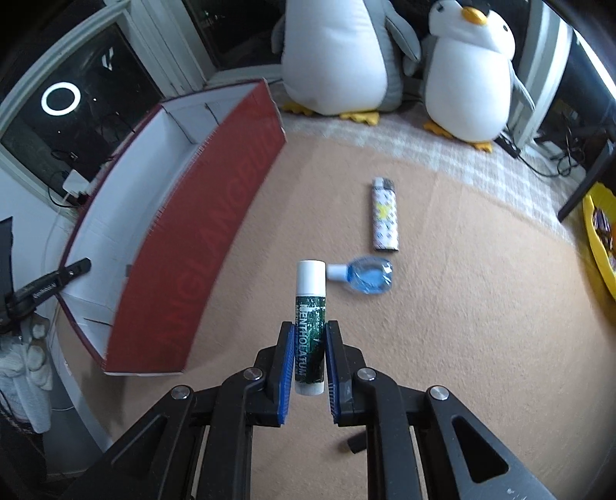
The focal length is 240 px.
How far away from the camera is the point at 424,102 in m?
0.239

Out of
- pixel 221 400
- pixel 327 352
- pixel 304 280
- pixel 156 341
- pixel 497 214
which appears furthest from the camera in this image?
pixel 497 214

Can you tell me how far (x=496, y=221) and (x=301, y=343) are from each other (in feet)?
0.812

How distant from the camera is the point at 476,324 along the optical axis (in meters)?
0.175

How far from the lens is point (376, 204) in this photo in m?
0.222

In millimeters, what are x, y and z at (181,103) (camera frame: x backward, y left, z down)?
(-240, 180, -231)

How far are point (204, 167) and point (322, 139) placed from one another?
17.2 cm

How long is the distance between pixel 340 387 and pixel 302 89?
0.343 metres

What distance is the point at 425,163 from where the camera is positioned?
24.2 cm

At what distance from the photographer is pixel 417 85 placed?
27.1 centimetres

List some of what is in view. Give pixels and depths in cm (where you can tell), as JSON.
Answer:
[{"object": "tan mat", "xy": [461, 326], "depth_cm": 17.7}, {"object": "patterned lighter", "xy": [384, 215], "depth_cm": 21.5}, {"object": "small clear blue bottle", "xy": [364, 275]}, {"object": "red box", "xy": [200, 246], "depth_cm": 19.8}]

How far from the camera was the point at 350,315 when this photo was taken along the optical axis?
0.657 feet

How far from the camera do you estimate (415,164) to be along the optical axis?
0.797 ft

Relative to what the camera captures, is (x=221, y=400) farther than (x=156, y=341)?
No

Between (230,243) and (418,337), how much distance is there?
0.205 metres

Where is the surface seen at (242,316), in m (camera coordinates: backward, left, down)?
(-0.217, 0.063, 0.047)

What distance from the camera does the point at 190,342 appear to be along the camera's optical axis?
21.1cm

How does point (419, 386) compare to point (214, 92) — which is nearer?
point (419, 386)
